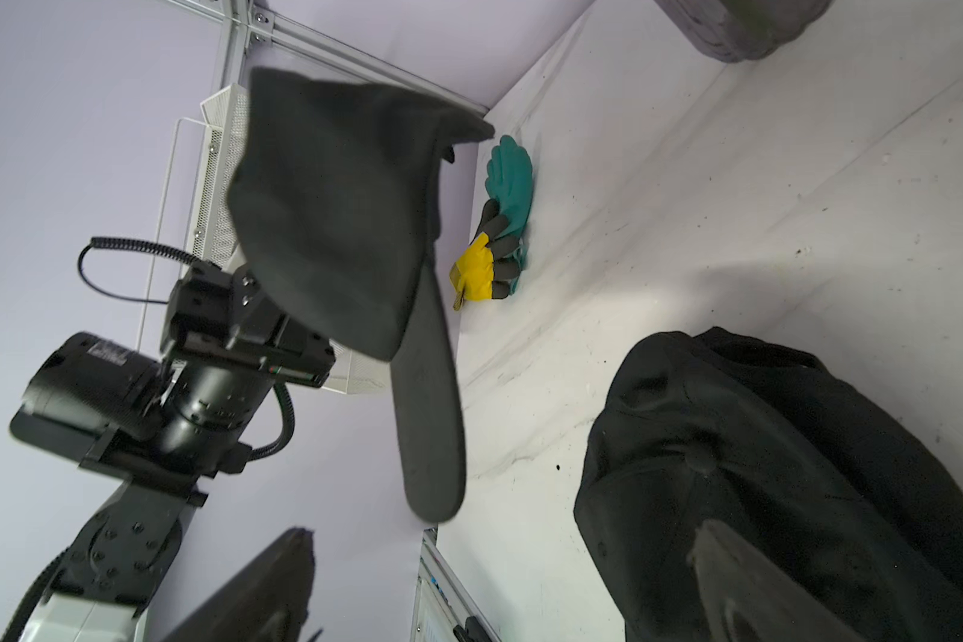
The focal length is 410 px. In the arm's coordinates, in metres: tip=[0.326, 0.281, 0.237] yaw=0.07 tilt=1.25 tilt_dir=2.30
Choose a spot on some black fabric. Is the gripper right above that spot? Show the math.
Black fabric: at (729, 433)
Going straight down, the gripper lands at: (835, 527)
Gap right in the picture ≈ -0.032 m
Gap up in the picture ≈ 0.037 m
Picture right, in the arm's axes = (cos(yaw), sin(yaw)) = (cos(0.07), sin(0.07)) = (0.998, 0.070)
Picture up, in the arm's axes = (-sin(yaw), cos(yaw)) = (-0.070, 0.998)
Move = gap right · picture right + gap up · picture up = -0.032 · (0.998, 0.070) + 0.037 · (-0.070, 0.998) = (-0.035, 0.035) m
New position = tip + move = (0.326, 0.281) + (-0.035, 0.035) = (0.291, 0.316) m
Distance to move = √((-0.035)² + 0.035²) = 0.049 m
Lined up (within 0.02 m)? 0.049 ≥ 0.02, so no
